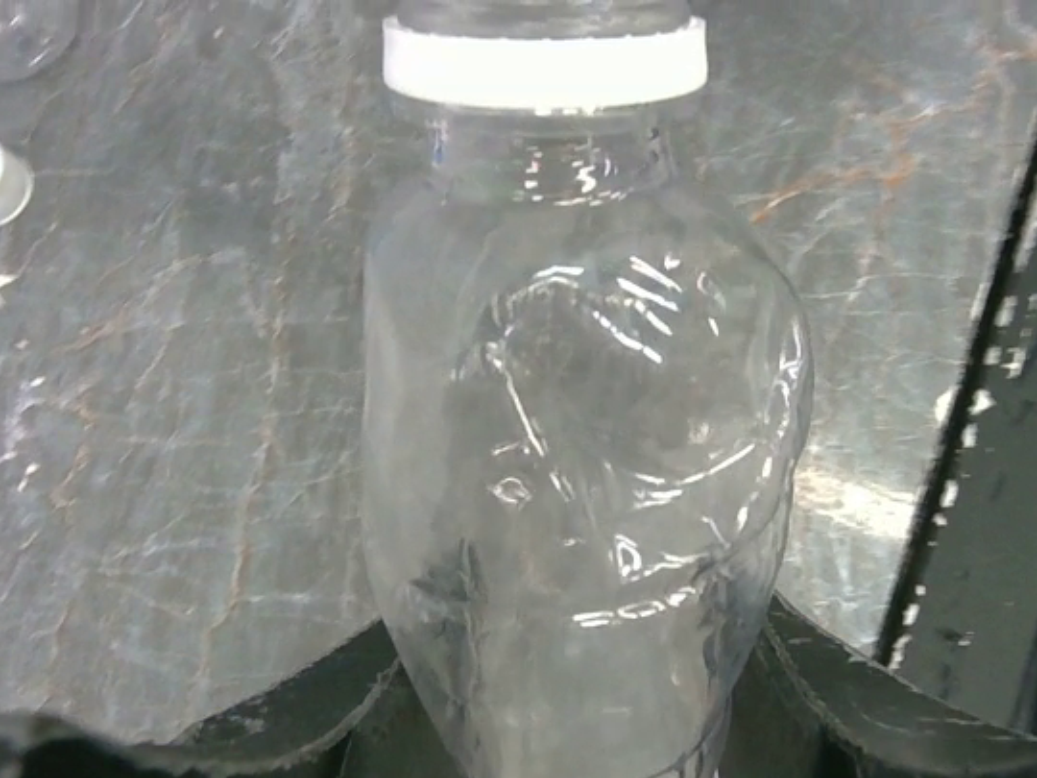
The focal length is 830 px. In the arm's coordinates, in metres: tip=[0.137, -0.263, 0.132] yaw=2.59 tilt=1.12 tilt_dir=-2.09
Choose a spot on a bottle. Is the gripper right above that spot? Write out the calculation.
Bottle: at (586, 346)
Spot straight below the gripper: (597, 567)
Error right in the picture ~ 0.006 m
Error up in the picture ~ 0.012 m
Picture right, in the arm's axes = (cos(yaw), sin(yaw)) = (cos(2.59), sin(2.59)) = (-0.852, 0.524)
Picture up, in the arm's axes = (-sin(yaw), cos(yaw)) = (-0.524, -0.852)
Move = error right * picture right + error up * picture up = 0.006 * (-0.852, 0.524) + 0.012 * (-0.524, -0.852) = (-0.011, -0.007) m
Goal = tip + move = (0.137, -0.263) + (-0.011, -0.007) = (0.126, -0.270) m
Distance to move = sqrt((-0.011)**2 + (-0.007)**2) = 0.013 m
Lined up (within 0.02 m)? 0.013 < 0.02, so yes
